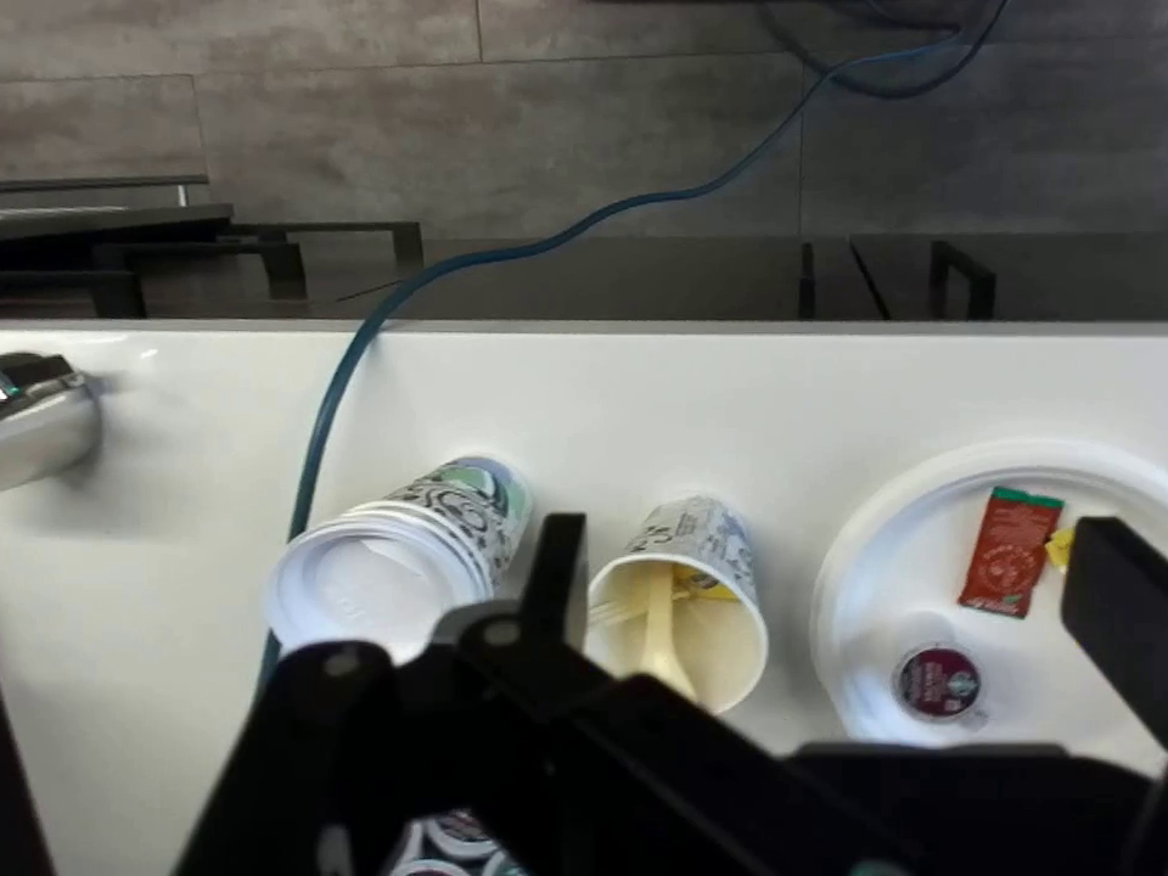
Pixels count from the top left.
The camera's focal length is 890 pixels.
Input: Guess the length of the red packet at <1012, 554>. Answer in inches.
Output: About 2.6in.
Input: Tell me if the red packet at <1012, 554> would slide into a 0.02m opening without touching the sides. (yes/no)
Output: no
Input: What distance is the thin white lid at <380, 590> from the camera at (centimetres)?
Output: That's 40.1cm.
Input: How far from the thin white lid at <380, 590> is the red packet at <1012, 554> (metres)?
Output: I'd say 0.321m.
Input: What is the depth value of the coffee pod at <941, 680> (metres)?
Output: Depth: 0.455m.
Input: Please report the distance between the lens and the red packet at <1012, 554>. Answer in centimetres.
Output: Roughly 47.2cm.
